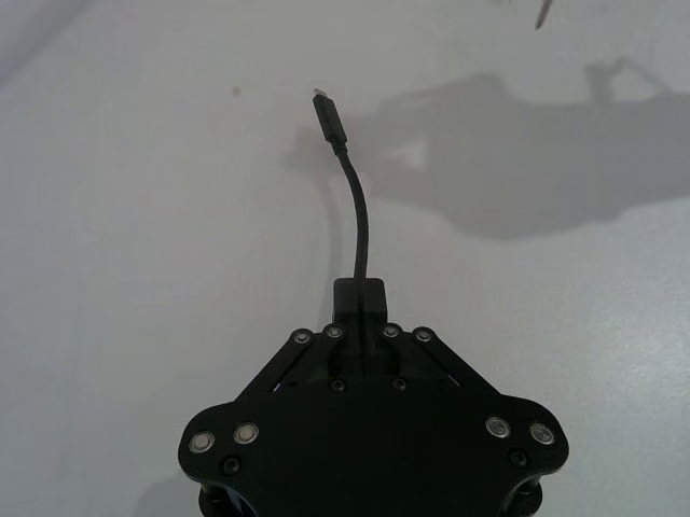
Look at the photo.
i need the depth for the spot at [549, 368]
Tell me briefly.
Maybe 19.4 centimeters.
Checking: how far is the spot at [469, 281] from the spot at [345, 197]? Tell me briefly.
Roughly 8.3 centimeters.
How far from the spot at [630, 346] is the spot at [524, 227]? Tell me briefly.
The distance is about 7.4 centimeters.
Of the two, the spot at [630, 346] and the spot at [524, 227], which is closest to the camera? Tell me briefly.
Pretty sure it's the spot at [630, 346].
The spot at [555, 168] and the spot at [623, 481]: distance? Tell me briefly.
About 15.6 centimeters, straight-line.
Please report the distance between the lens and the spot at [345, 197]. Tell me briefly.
24.3 centimeters, roughly.
